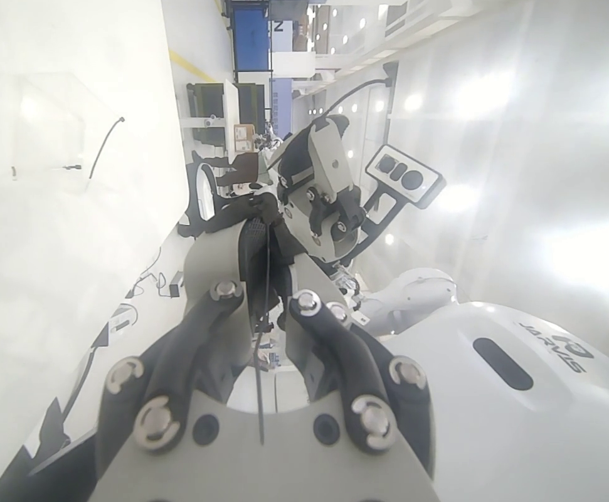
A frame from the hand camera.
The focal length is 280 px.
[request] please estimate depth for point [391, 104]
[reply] ~554.5 centimetres.
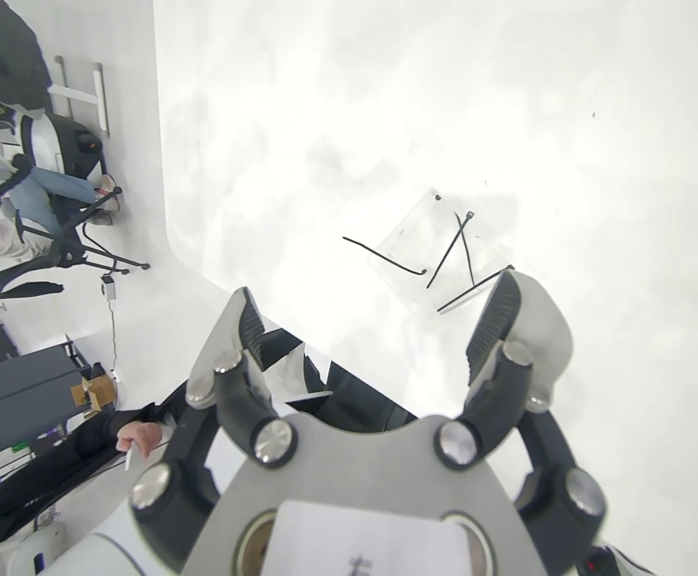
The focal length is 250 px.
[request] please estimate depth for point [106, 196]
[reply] ~201.1 centimetres.
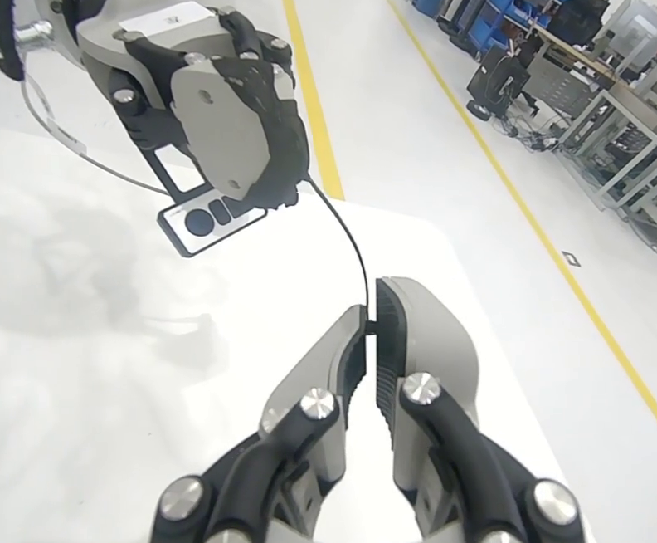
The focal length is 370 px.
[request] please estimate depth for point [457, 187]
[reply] ~233.2 centimetres.
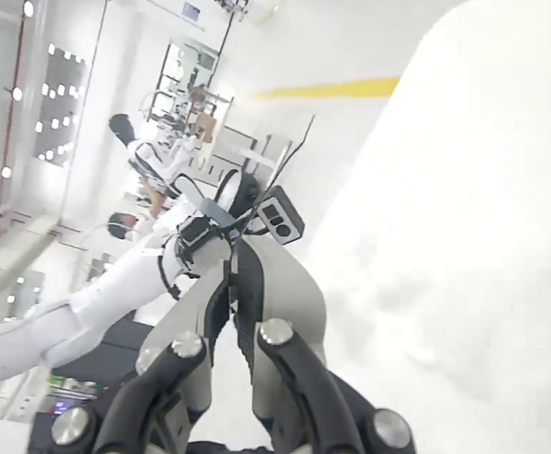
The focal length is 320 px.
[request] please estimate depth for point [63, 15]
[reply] ~567.6 centimetres.
